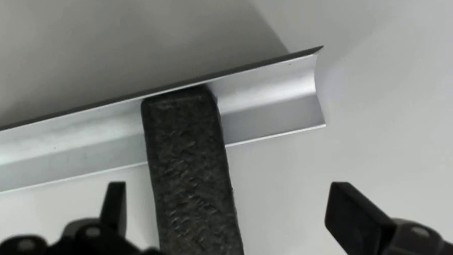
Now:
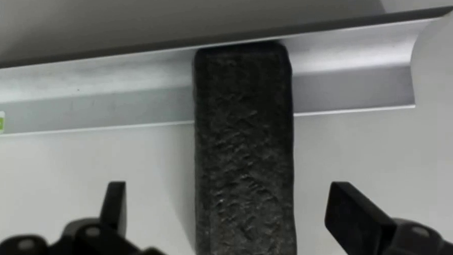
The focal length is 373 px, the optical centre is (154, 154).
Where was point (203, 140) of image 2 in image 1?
[154, 170]
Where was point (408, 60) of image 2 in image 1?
[313, 90]
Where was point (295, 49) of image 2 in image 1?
[221, 92]
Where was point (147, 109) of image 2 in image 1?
[113, 156]
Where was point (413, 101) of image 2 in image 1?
[323, 121]
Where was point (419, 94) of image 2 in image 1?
[328, 116]
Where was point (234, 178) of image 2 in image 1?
[183, 198]
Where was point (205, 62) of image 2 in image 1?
[149, 109]
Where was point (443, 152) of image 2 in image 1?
[356, 159]
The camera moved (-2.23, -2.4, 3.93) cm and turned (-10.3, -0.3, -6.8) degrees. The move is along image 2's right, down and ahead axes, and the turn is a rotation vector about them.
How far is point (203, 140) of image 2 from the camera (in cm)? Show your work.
Match in image 1: (154, 170)
Lens distortion: small
Without the rotation = (154, 170) rotated by (10.3, 0.3, 6.8) degrees = (158, 103)
Disparity in x = 158 - 203 = -45 px
Pixels from centre = 158 - 154 = 4 px
Depth = (focal length * move right - pixels from centre * move ahead) / disparity = (373 * (-2.23) - 4 * 3.93) / (-45) = (-831.79 - 15.72) / (-45) = -847.51 / (-45) = 18.8 cm
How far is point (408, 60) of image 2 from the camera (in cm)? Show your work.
Match in image 1: (313, 90)
Lens distortion: small
Without the rotation = (313, 90) rotated by (10.3, 0.3, 6.8) degrees = (333, 39)
Disparity in x = 333 - 408 = -75 px
Pixels from centre = 333 - 154 = 179 px
Depth = (focal length * move right - pixels from centre * move ahead) / disparity = (373 * (-2.23) - 179 * 3.93) / (-75) = (-831.79 - 703.47) / (-75) = -1535.26 / (-75) = 20.5 cm
